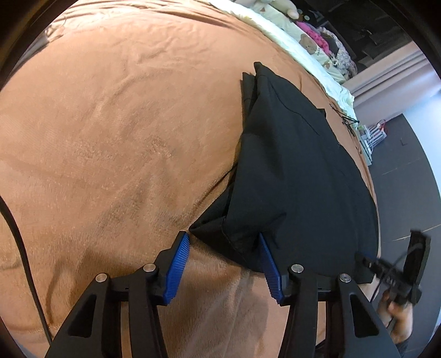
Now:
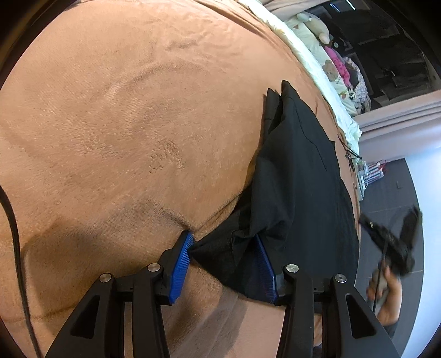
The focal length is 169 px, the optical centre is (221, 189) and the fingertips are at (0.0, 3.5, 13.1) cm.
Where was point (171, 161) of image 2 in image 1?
[160, 153]
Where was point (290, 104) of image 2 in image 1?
[264, 80]
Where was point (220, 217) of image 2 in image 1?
[215, 193]
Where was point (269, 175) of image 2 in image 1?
[255, 149]
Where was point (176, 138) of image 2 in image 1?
[161, 134]
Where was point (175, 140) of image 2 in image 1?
[161, 135]
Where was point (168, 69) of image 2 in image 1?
[142, 79]
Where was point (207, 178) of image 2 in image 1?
[197, 161]
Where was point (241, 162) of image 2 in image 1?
[228, 142]
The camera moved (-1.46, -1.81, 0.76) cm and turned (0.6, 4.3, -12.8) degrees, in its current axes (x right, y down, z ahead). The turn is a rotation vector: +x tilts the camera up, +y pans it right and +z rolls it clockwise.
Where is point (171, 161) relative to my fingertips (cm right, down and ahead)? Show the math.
In image 1: (160, 153)
Lens distortion: too large to triangulate
Depth ≈ 11.1 cm
Right of the camera = (x − centre x) × depth / focal length = (171 − 221) × 11.1 / 169 = -3.3 cm
Down from the camera = (y − centre y) × depth / focal length = (161 − 189) × 11.1 / 169 = -1.8 cm
Offset = (right, down, depth) − fingertips = (-3.3, -1.8, 11.1) − (0.0, 3.5, 13.1) = (-3.3, -5.3, -2.0) cm
Between the fingers? no
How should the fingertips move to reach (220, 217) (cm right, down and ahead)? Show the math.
In image 1: (215, 193)
Lens distortion: small
Without the rotation = (215, 193) rotated by (-0.6, -4.3, 12.8) degrees = (201, 192)
Disparity in y = 192 − 217 = -25 px
Pixels from centre = 192 − 189 = 3 px
Depth = (focal length × move down − pixels from centre × move ahead) / disparity = (169 × (-1.81) − 3 × 0.76) / (-25) = (-305.89 − 2.28) / (-25) = -308.17 / (-25) = 12.3 cm
Right of the camera = (x − centre x) × depth / focal length = (220 − 221) × 12.3 / 169 = -0.1 cm
Down from the camera = (y − centre y) × depth / focal length = (217 − 189) × 12.3 / 169 = 2.0 cm
Offset = (right, down, depth) − fingertips = (-0.1, 2.0, 12.3) − (0.0, 3.5, 13.1) = (-0.1, -1.5, -0.8) cm
Between the fingers? maybe
